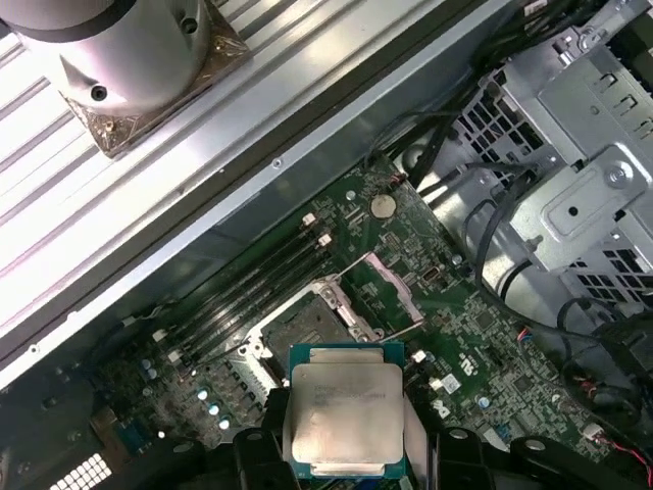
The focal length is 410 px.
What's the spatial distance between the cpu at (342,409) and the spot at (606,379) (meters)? Somewhere around 0.276 m.
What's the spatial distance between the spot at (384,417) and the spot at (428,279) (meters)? Somewhere around 0.176 m.
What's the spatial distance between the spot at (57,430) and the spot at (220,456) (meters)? Somewhere around 0.198 m.
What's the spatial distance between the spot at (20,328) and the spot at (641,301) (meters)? Somewhere around 0.370 m.
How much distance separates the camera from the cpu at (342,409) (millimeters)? The cpu at (342,409) sits about 154 mm away.
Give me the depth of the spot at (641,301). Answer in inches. The camera is 11.0 in from the spot at (641,301).
